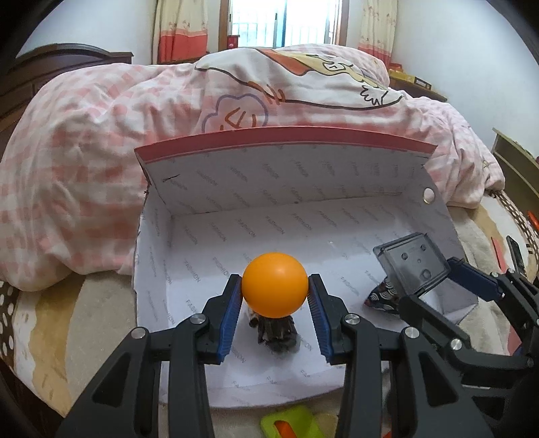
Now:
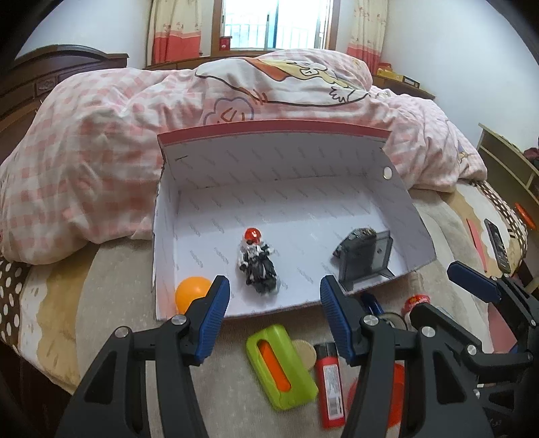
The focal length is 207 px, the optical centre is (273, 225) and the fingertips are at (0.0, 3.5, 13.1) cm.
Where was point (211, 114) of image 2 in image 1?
[212, 116]
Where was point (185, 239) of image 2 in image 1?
[180, 284]
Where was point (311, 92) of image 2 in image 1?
[339, 91]
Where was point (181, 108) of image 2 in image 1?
[173, 108]
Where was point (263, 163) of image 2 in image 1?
[280, 182]
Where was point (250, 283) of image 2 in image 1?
[262, 341]
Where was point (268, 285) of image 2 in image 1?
[286, 345]
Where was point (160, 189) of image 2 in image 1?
[144, 217]
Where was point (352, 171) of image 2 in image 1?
[386, 191]
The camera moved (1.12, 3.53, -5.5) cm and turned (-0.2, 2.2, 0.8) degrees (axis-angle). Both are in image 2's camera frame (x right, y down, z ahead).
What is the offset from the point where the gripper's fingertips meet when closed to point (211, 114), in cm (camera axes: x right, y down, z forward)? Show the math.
Same point in image 1: (212, 116)
Lens distortion: too large to triangulate
Depth ≈ 22.8 cm
Right of the camera ≈ -8.0 cm
Down from the camera ≈ -14.3 cm
Offset = (right, down, depth) - fingertips = (-8.0, -14.3, 22.8) - (0.0, 3.5, 13.1) = (-8.0, -17.8, 9.7) cm
Between the fingers? no
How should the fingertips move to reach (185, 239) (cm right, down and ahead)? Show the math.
Same point in image 1: (180, 284)
Lens distortion: too large to triangulate
Depth ≈ 21.2 cm
Right of the camera ≈ -9.7 cm
Down from the camera ≈ 1.5 cm
Offset = (right, down, depth) - fingertips = (-9.7, 1.5, 21.2) - (0.0, 3.5, 13.1) = (-9.7, -2.0, 8.1) cm
Between the fingers? no
